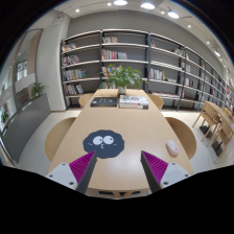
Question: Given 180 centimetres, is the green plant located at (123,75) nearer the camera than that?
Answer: yes

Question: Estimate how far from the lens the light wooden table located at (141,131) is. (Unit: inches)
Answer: about 21.5 inches

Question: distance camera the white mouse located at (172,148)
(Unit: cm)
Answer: about 37.4 centimetres

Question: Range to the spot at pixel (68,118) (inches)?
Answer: about 27.8 inches

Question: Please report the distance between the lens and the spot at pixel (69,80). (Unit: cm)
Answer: about 204.1 centimetres

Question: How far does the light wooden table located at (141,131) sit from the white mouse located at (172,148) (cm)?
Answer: about 22.7 centimetres

